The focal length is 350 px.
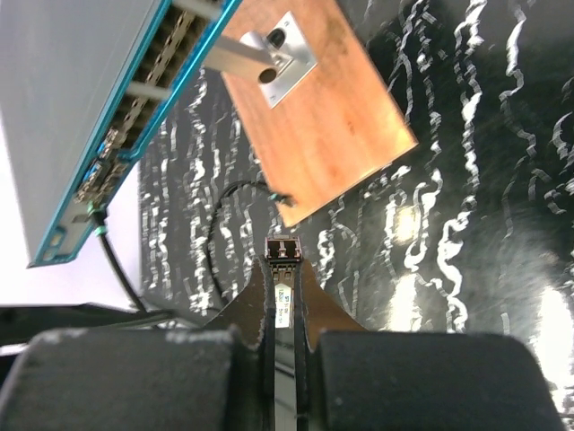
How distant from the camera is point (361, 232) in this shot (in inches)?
18.54

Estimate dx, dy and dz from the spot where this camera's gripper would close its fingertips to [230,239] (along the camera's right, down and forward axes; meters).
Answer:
(-0.106, 0.017, 0.489)

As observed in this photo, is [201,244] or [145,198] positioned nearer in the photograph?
[201,244]

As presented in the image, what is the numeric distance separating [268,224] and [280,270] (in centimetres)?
44.2

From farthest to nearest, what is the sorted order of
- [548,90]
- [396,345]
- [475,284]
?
1. [475,284]
2. [548,90]
3. [396,345]

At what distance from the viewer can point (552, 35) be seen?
1.083ft

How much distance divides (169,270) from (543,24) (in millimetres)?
738

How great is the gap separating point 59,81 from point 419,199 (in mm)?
378

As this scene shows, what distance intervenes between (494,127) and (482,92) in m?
0.041

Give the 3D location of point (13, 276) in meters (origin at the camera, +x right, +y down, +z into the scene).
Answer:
(-0.562, 0.115, 0.705)

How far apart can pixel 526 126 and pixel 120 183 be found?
1.279 feet

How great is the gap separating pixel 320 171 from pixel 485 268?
0.774 feet

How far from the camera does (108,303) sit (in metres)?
0.861

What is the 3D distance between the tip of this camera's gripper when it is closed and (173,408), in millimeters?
115

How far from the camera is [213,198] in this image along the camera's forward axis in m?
0.663

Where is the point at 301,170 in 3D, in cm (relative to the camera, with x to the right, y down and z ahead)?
(1.6, -7.1, 51.1)

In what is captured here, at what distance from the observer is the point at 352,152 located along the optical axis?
0.457 meters

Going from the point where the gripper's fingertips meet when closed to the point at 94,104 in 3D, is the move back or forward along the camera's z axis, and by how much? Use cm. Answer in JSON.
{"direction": "forward", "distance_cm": 8.7}

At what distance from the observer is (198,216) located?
695 millimetres

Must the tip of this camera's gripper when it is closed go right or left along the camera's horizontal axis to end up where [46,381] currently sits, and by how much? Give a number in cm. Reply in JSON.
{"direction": "left", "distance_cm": 2.0}

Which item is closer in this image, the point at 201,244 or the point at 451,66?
the point at 451,66

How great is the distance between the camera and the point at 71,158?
0.904 ft

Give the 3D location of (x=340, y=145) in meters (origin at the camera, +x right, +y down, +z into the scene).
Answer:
(0.066, -0.099, 0.468)

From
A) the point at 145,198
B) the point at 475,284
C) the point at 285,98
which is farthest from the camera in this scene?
the point at 145,198

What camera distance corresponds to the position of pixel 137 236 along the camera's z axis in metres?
0.857

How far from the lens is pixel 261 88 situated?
55.0 centimetres

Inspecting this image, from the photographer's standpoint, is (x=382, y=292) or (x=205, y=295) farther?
(x=205, y=295)
